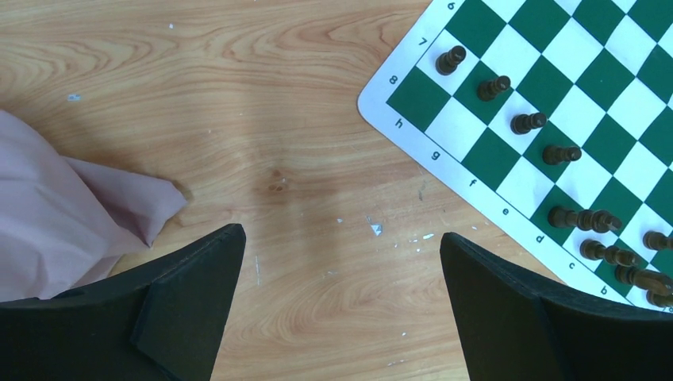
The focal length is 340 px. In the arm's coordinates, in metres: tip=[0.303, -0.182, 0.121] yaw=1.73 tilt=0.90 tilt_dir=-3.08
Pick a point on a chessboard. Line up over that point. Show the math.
Chessboard: at (580, 51)
Going straight down, the gripper lands at: (325, 221)
Error right in the picture ~ 0.205 m
Error up in the picture ~ 0.141 m
Picture right, in the arm's axes = (cos(yaw), sin(yaw)) = (cos(1.73), sin(1.73)) = (-0.159, 0.987)
Picture up, in the arm's axes = (-sin(yaw), cos(yaw)) = (-0.987, -0.159)
Move = error right * picture right + error up * picture up = 0.205 * (-0.159, 0.987) + 0.141 * (-0.987, -0.159) = (-0.172, 0.180) m
Goal = tip + move = (0.303, -0.182) + (-0.172, 0.180) = (0.131, -0.002) m
Length of the move = sqrt((-0.172)**2 + 0.180**2) = 0.249 m
Lined up to begin with (within 0.02 m)? 0.249 >= 0.02, so no
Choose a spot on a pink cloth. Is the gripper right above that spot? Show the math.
Pink cloth: at (85, 210)
Going straight down, the gripper lands at: (325, 221)
Error right in the picture ~ -0.130 m
Error up in the picture ~ 0.009 m
Picture right, in the arm's axes = (cos(yaw), sin(yaw)) = (cos(1.73), sin(1.73)) = (-0.159, 0.987)
Picture up, in the arm's axes = (-sin(yaw), cos(yaw)) = (-0.987, -0.159)
Move = error right * picture right + error up * picture up = -0.130 * (-0.159, 0.987) + 0.009 * (-0.987, -0.159) = (0.012, -0.130) m
Goal = tip + move = (0.303, -0.182) + (0.012, -0.130) = (0.315, -0.312) m
Length of the move = sqrt(0.012**2 + (-0.130)**2) = 0.131 m
Lined up (within 0.02 m)? 0.131 >= 0.02, so no
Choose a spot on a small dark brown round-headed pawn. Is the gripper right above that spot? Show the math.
Small dark brown round-headed pawn: at (557, 155)
Going straight down, the gripper lands at: (325, 221)
Error right in the picture ~ 0.178 m
Error up in the picture ~ 0.054 m
Picture right, in the arm's axes = (cos(yaw), sin(yaw)) = (cos(1.73), sin(1.73)) = (-0.159, 0.987)
Picture up, in the arm's axes = (-sin(yaw), cos(yaw)) = (-0.987, -0.159)
Move = error right * picture right + error up * picture up = 0.178 * (-0.159, 0.987) + 0.054 * (-0.987, -0.159) = (-0.082, 0.167) m
Goal = tip + move = (0.303, -0.182) + (-0.082, 0.167) = (0.221, -0.015) m
Length of the move = sqrt((-0.082)**2 + 0.167**2) = 0.186 m
Lined up (within 0.02 m)? 0.186 >= 0.02, so no
